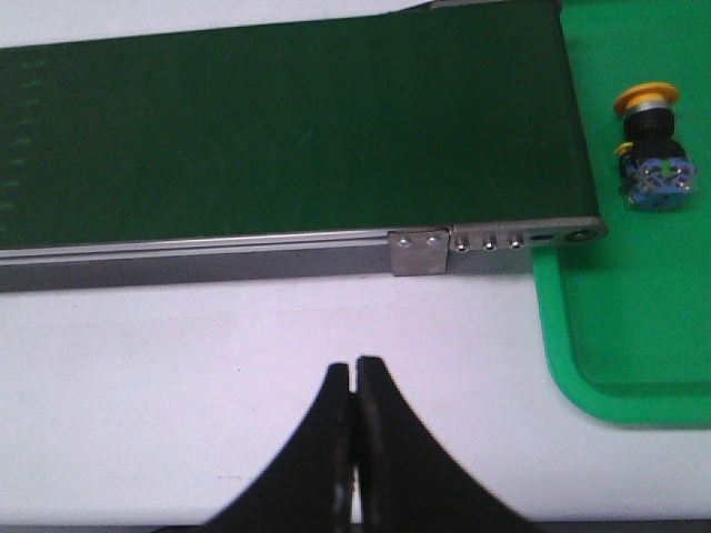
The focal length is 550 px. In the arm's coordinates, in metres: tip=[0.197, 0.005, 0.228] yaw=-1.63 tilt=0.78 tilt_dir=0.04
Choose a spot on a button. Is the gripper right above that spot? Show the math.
Button: pixel (650, 146)
Going straight down, the gripper lands at: (401, 462)
Gap right in the image ≈ 0.162 m
Gap up in the image ≈ 0.176 m
Image right, in the arm's axes = (cos(yaw), sin(yaw)) = (cos(-1.63), sin(-1.63)) = (-0.059, -0.998)
Image up, in the arm's axes = (-sin(yaw), cos(yaw)) = (0.998, -0.059)
Move = gap right × image right + gap up × image up = 0.162 × (-0.059, -0.998) + 0.176 × (0.998, -0.059) = (0.166, -0.172) m
Goal = tip + move = (0.197, 0.005) + (0.166, -0.172) = (0.363, -0.167) m
Length of the move = √(0.166² + (-0.172)²) = 0.239 m
Lined up (within 0.02 m)? 0.239 ≥ 0.02, so no
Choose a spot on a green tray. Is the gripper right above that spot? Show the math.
Green tray: pixel (622, 334)
Going straight down, the gripper lands at: (401, 462)
Gap right in the image ≈ 0.132 m
Gap up in the image ≈ 0.067 m
Image right, in the arm's axes = (cos(yaw), sin(yaw)) = (cos(-1.63), sin(-1.63)) = (-0.059, -0.998)
Image up, in the arm's axes = (-sin(yaw), cos(yaw)) = (0.998, -0.059)
Move = gap right × image right + gap up × image up = 0.132 × (-0.059, -0.998) + 0.067 × (0.998, -0.059) = (0.059, -0.136) m
Goal = tip + move = (0.197, 0.005) + (0.059, -0.136) = (0.256, -0.131) m
Length of the move = √(0.059² + (-0.136)²) = 0.148 m
Lined up (within 0.02 m)? 0.148 ≥ 0.02, so no
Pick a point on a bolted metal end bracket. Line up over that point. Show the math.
Bolted metal end bracket: pixel (421, 251)
Going straight down, the gripper lands at: (401, 462)
Gap right in the image ≈ 0.019 m
Gap up in the image ≈ 0.107 m
Image right, in the arm's axes = (cos(yaw), sin(yaw)) = (cos(-1.63), sin(-1.63)) = (-0.059, -0.998)
Image up, in the arm's axes = (-sin(yaw), cos(yaw)) = (0.998, -0.059)
Move = gap right × image right + gap up × image up = 0.019 × (-0.059, -0.998) + 0.107 × (0.998, -0.059) = (0.106, -0.025) m
Goal = tip + move = (0.197, 0.005) + (0.106, -0.025) = (0.303, -0.020) m
Length of the move = √(0.106² + (-0.025)²) = 0.109 m
Lined up before the move (within 0.02 m)? 0.109 ≥ 0.02, so no
